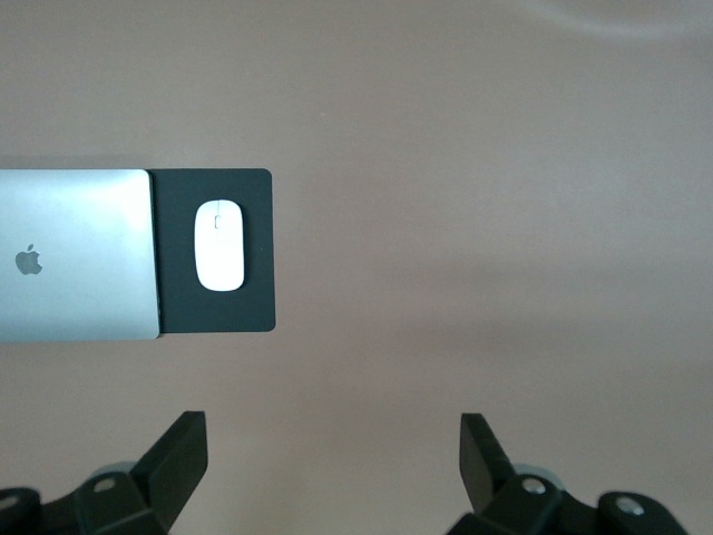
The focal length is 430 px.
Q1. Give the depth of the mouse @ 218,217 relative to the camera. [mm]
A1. Approximately 530mm.

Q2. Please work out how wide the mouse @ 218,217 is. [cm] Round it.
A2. About 6cm across.

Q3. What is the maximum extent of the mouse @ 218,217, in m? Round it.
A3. It measures roughly 0.11m.

